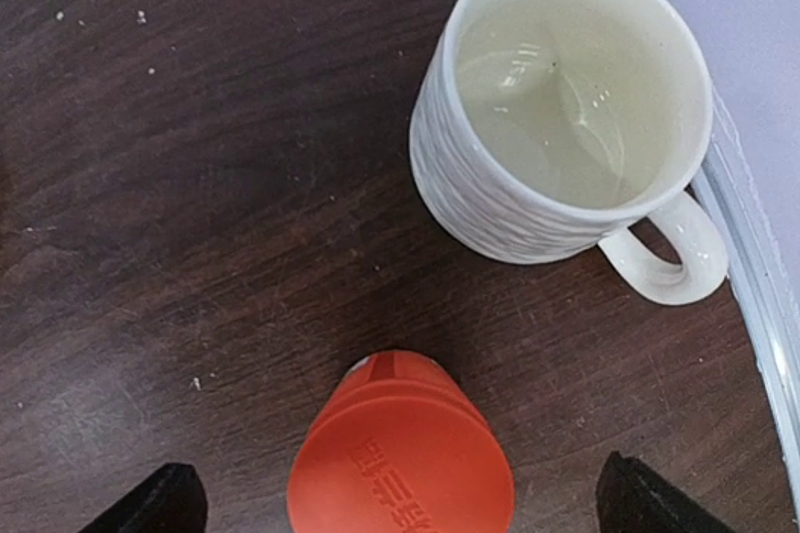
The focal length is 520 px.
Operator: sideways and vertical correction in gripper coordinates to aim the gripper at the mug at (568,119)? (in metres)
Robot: Right by 0.078 m, up by 0.040 m
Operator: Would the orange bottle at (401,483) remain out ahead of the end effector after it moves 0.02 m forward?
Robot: No
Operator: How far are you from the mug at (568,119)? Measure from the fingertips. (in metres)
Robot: 0.183 m
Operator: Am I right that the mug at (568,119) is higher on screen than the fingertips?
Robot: Yes
